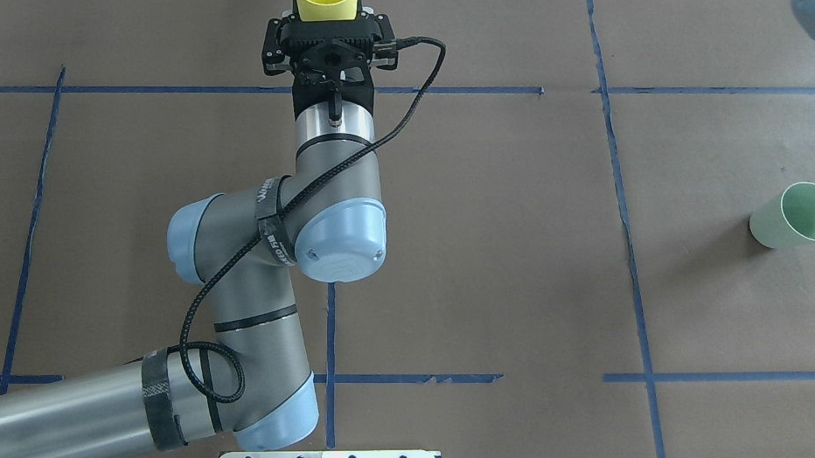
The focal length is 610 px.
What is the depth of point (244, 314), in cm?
51.9
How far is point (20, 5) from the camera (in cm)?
94.0
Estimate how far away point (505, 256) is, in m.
0.814
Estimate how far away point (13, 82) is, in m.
0.896
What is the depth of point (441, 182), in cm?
85.0
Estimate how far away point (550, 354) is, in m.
0.767
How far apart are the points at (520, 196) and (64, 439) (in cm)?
61.3
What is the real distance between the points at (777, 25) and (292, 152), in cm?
76.9
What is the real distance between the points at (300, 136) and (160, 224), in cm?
35.5
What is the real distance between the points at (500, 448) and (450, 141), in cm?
39.9
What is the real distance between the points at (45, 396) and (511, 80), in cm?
70.7
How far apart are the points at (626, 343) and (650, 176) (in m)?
0.235
